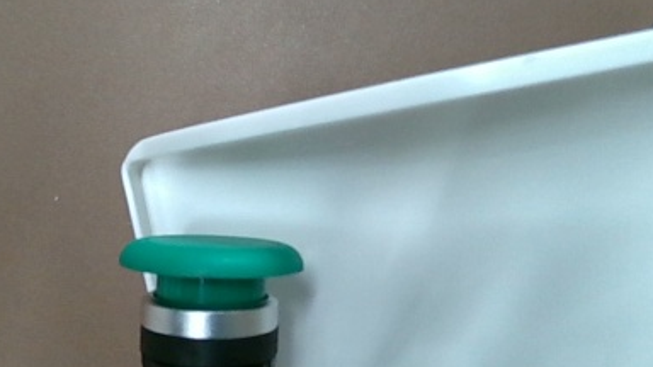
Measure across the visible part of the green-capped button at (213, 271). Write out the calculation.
Real size: about 3.2 cm
Edges: (131, 268), (278, 275)
Size in the image = sqrt((278 - 131)^2 + (275 - 268)^2) = 147 px
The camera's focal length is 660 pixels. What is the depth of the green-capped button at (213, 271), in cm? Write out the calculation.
Depth = focal length * real size / size in the image = 660 * 3.2 / 147 = 14.4 cm
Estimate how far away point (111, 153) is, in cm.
25.2
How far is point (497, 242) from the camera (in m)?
0.17
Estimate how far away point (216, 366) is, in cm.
13.4
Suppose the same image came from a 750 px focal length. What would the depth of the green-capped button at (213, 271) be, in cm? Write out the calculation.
Depth = focal length * real size / size in the image = 750 * 3.2 / 147 = 16.3 cm
